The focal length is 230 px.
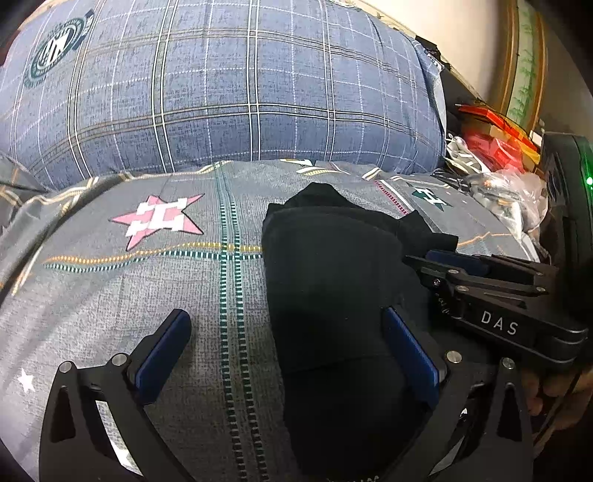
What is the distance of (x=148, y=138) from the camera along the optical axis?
28.1 centimetres

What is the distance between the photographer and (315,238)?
0.405ft

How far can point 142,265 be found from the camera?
0.14 meters

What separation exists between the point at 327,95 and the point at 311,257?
0.39m

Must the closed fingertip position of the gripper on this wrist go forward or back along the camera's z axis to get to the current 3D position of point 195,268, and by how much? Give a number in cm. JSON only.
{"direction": "forward", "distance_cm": 2.1}

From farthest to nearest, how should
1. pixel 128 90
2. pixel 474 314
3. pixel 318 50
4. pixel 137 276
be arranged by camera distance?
1. pixel 318 50
2. pixel 128 90
3. pixel 137 276
4. pixel 474 314

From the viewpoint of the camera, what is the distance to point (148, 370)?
0.209ft

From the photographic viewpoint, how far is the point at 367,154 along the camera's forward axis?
1.522ft

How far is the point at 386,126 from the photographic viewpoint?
446mm

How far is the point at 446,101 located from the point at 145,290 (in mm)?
921

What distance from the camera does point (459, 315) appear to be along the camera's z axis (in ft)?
0.26

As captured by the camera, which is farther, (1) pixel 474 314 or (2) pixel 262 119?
(2) pixel 262 119

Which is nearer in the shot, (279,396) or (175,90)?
(279,396)

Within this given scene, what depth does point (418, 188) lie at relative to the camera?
1.224ft

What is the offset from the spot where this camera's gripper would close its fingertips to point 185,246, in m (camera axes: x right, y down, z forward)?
(-0.078, -0.032, 0.036)

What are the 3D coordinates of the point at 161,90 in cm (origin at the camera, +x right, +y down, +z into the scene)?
(-19.0, -23.4, 25.3)

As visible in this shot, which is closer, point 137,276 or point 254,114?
point 137,276

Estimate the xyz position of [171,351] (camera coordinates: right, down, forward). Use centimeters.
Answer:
(-5.2, 4.9, 8.6)

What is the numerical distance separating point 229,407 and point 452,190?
2.053 feet

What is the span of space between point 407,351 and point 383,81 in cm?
56.7

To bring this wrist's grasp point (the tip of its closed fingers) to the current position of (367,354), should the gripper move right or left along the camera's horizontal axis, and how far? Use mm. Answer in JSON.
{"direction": "right", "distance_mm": 37}

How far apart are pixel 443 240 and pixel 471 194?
53.7 cm

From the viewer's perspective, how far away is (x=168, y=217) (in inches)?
7.69

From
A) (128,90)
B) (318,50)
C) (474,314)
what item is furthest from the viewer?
(318,50)

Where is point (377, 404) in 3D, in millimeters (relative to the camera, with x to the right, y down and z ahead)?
(38, 66, 71)

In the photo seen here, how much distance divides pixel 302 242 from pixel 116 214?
0.20 meters

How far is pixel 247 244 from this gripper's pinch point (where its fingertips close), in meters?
0.07
